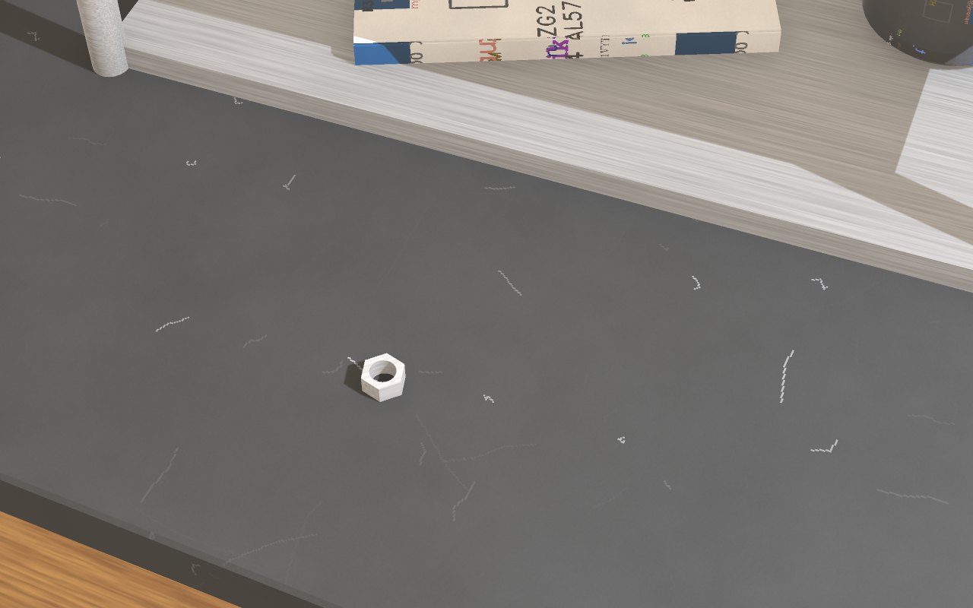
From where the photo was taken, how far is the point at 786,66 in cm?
84.0

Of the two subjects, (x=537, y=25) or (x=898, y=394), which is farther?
(x=537, y=25)

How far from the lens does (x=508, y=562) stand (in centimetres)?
69.0

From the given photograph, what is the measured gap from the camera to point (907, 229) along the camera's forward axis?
0.775 m

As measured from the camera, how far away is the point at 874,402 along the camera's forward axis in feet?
2.410

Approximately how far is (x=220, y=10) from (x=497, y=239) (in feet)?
0.614

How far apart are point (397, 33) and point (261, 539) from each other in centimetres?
25.8

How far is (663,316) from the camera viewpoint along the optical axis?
0.764 m

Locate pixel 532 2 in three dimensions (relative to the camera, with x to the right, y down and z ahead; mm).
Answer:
(21, -139, 851)

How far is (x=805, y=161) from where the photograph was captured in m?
0.801

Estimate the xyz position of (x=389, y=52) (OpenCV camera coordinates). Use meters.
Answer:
(-0.044, -0.114, 0.839)

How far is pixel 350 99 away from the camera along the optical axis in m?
0.831

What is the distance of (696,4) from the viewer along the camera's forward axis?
849 millimetres

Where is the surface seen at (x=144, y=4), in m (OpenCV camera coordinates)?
(-0.162, -0.142, 0.874)

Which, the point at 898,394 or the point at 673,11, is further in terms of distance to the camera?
the point at 673,11

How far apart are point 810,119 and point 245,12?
267mm

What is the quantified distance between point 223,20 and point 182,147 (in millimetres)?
73

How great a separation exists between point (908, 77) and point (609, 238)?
6.34 inches

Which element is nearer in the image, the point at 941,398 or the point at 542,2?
the point at 941,398

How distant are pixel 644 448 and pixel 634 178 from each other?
133mm

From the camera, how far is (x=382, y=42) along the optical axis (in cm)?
83.6
